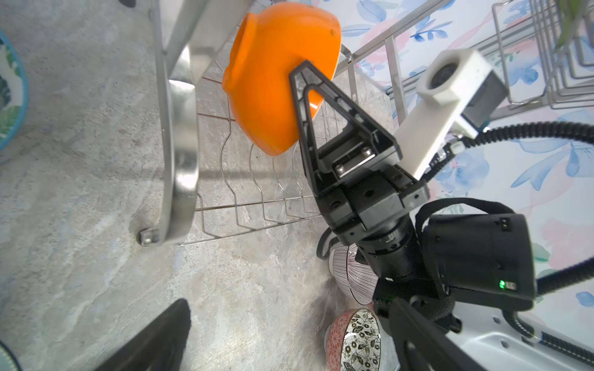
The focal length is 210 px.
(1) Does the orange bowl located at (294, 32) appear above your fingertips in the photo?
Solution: Yes.
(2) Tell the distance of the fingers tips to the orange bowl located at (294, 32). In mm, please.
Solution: ~151 mm.
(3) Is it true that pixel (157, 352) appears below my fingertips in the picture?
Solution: Yes.
